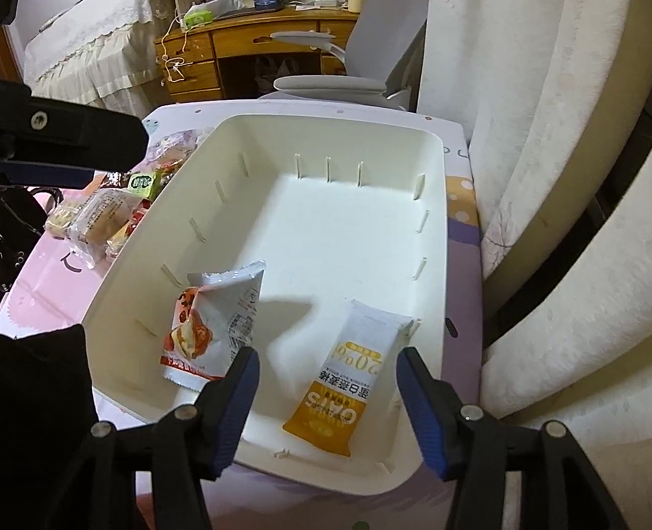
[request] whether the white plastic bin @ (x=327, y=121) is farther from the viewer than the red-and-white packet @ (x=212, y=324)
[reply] yes
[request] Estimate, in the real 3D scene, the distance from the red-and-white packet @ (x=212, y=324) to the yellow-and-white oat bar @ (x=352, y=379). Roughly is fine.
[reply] 0.11 meters
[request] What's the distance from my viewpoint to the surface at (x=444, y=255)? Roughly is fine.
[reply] 0.20 meters
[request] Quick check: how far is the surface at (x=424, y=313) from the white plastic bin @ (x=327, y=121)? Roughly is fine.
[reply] 0.22 meters
